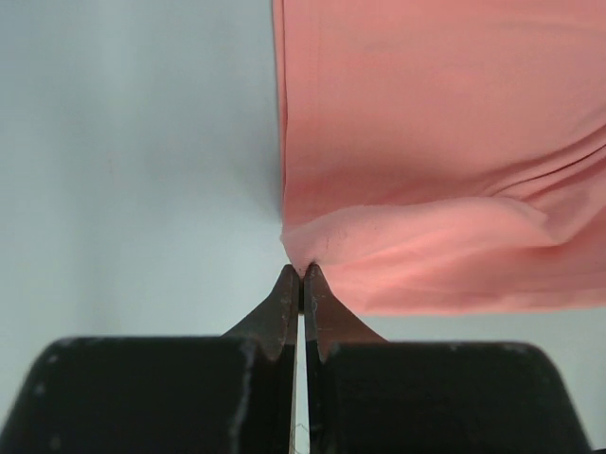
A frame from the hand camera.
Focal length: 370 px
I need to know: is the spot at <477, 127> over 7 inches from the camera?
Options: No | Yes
Yes
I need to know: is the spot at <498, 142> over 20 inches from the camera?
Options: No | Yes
No
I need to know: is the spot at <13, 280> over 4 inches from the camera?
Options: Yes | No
Yes
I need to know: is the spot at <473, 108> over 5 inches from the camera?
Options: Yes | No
Yes
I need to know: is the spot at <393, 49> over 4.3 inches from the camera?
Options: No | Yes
Yes
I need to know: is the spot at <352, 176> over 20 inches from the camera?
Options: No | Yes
No
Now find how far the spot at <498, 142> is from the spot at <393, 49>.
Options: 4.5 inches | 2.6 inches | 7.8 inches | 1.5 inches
4.5 inches
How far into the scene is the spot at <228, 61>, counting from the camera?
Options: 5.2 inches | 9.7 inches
9.7 inches
